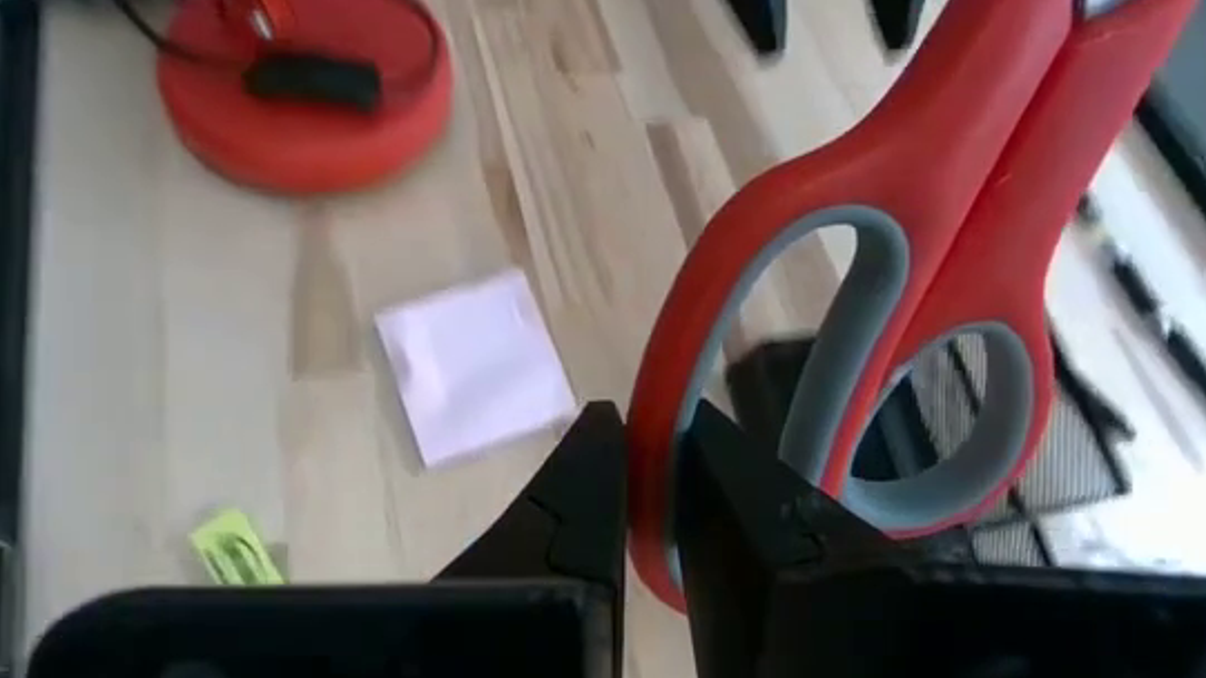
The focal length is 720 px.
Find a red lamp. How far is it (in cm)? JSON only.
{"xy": [302, 65], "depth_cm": 34.4}
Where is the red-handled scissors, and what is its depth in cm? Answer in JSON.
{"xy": [955, 175], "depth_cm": 9.2}
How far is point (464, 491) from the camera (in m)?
0.32
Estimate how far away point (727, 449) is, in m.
0.09
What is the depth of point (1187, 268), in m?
0.49
